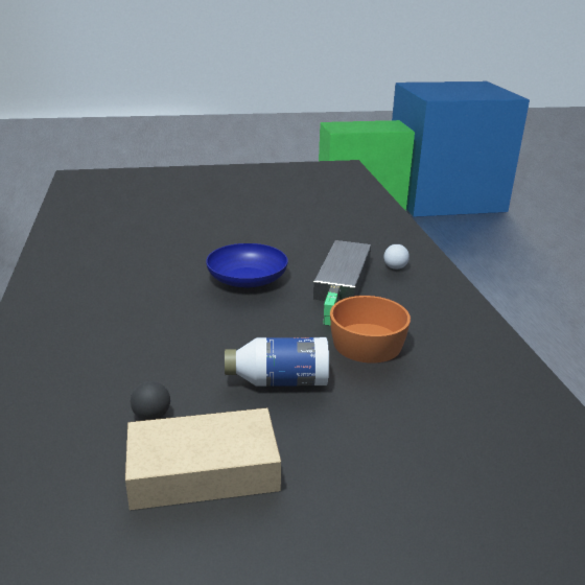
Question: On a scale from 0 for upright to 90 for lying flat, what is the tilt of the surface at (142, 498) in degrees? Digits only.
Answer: 0

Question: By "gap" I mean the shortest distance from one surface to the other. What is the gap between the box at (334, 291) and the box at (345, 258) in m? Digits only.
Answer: 0.007

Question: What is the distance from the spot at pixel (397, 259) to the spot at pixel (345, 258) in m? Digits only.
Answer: 0.085

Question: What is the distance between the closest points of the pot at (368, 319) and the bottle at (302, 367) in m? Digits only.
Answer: 0.032

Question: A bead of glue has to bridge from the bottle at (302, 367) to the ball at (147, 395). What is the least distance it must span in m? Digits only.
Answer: 0.070

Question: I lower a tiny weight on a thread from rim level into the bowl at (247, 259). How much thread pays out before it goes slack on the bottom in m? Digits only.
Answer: 0.029

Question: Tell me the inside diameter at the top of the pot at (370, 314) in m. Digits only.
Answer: 0.096

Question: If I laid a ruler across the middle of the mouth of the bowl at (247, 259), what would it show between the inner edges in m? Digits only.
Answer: 0.122

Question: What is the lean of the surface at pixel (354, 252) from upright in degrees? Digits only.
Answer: 90

